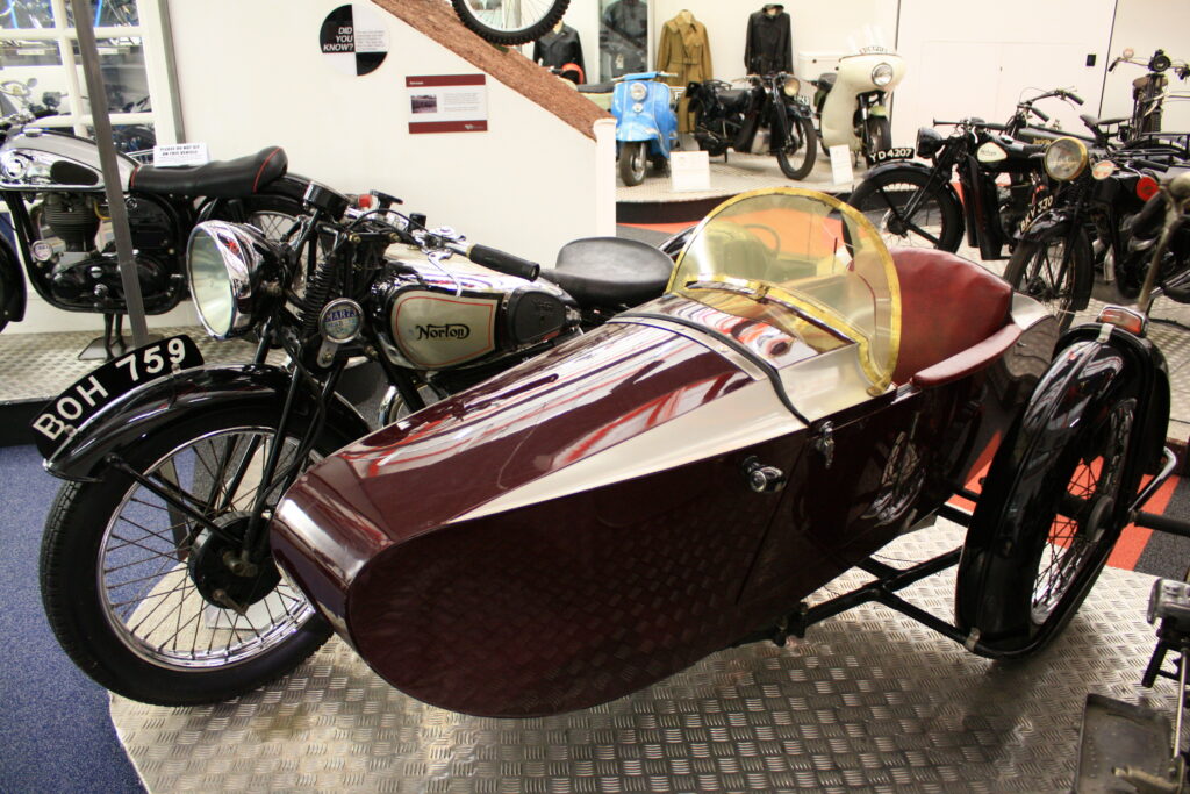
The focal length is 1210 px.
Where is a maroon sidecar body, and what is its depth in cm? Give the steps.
Position in the image: (665, 469)
Endpoints: (338, 624), (1034, 302)
Size in the image = √((1034 - 338)² + (624 - 302)²) = 767 px
True size ≈ 128.7 cm
Depth = focal length · true size / size in the image = 1210 · 128.7 / 767 = 203.0 cm
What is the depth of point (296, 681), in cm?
250.0
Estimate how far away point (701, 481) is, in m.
1.957
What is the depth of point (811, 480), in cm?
207.4
